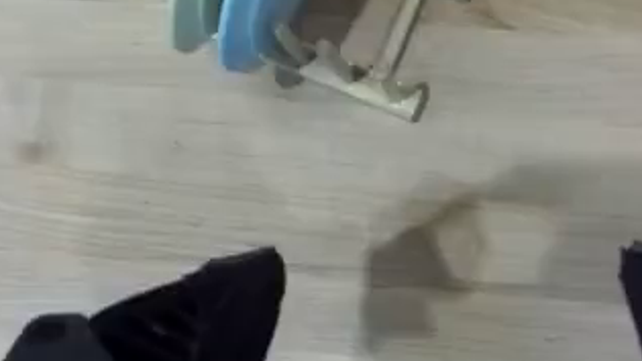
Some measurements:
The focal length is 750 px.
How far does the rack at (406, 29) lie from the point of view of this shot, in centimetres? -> Around 38.4 centimetres.
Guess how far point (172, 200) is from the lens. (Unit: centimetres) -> Roughly 40.7 centimetres.
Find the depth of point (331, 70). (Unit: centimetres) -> Somewhere near 38.0 centimetres.
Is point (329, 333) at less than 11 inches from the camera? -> no
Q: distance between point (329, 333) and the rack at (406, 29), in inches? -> About 6.4 inches, straight-line.
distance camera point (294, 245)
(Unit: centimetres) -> 39.4 centimetres, roughly.
